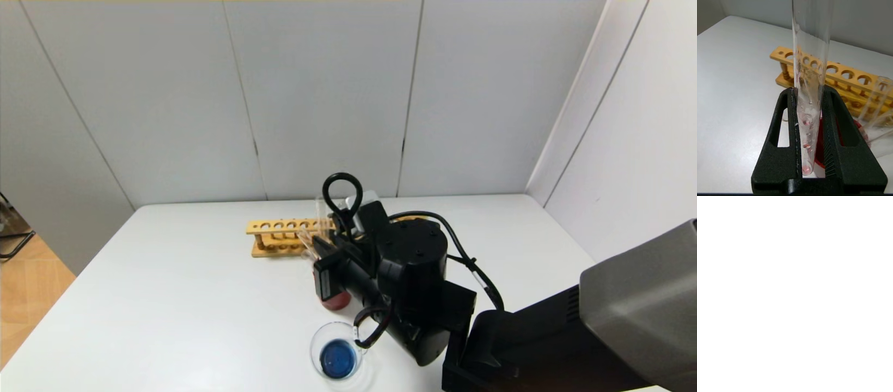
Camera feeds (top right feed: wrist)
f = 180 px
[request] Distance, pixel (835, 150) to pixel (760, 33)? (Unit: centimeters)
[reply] roughly 57 centimeters
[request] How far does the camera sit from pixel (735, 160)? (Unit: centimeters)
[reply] roughly 32 centimeters
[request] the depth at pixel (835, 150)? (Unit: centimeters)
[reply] roughly 9 centimeters
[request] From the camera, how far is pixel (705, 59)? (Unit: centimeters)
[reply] roughly 52 centimeters
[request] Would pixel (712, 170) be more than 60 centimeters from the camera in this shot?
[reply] no
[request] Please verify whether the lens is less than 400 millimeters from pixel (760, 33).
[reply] no
